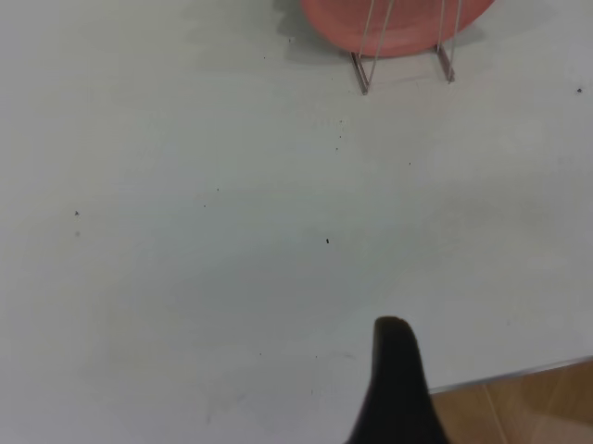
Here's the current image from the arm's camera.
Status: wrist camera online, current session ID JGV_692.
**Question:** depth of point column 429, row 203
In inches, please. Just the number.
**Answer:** 17.6

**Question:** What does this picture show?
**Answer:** A worn, pale tabletop seen from above, with a reddish round dish in a wire rack at the top edge and a dark, blurry gripper finger at the bottom.

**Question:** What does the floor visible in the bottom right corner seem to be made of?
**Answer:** Wood or a wood-look material

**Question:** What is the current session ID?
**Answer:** JGV_692

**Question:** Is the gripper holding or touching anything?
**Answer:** No, it doesn't appear to be holding or touching anything.

